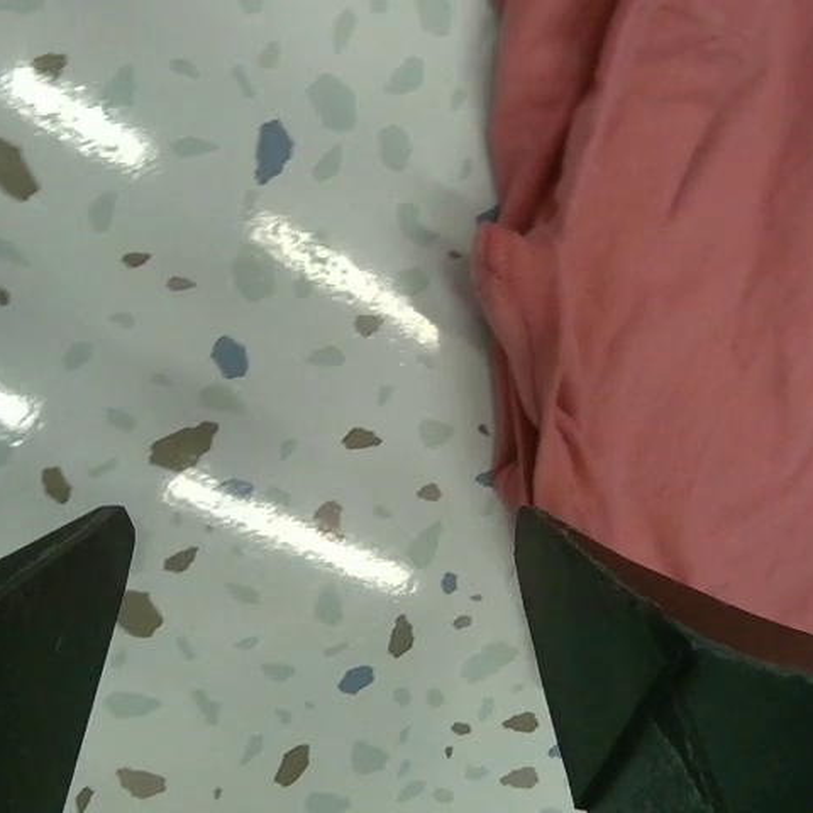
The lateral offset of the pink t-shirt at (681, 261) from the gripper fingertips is 14.9 cm right.
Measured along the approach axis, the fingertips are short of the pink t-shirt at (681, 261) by 15.5 cm.
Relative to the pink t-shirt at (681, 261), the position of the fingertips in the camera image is lower.
